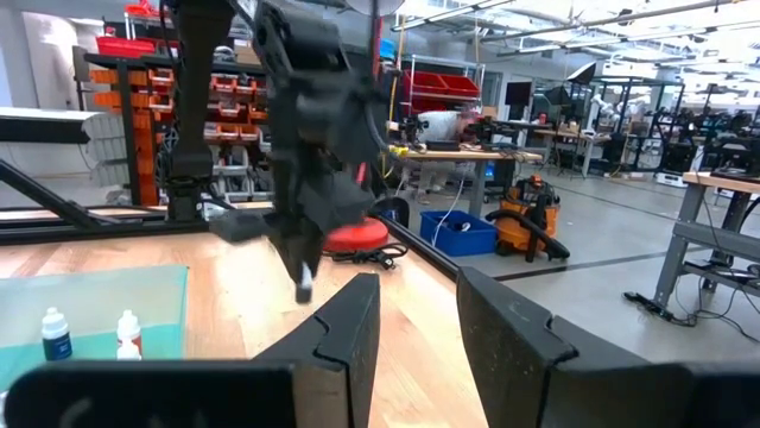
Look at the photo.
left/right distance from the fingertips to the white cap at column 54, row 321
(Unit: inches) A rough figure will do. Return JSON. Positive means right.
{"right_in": -12}
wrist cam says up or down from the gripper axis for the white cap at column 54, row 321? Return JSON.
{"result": "down"}
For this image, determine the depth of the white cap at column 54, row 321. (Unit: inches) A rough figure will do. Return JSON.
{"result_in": 14}
